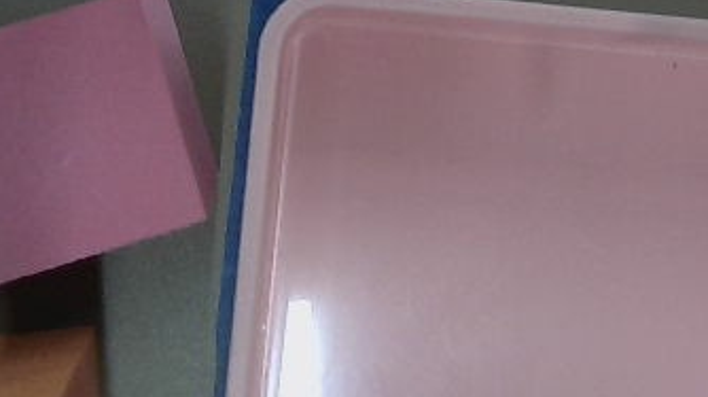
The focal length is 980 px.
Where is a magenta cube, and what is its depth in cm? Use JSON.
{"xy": [62, 130], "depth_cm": 23.6}
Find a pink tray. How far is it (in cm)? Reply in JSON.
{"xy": [607, 289], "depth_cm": 31.2}
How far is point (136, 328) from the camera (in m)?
0.30
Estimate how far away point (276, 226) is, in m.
0.30
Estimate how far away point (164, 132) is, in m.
0.24
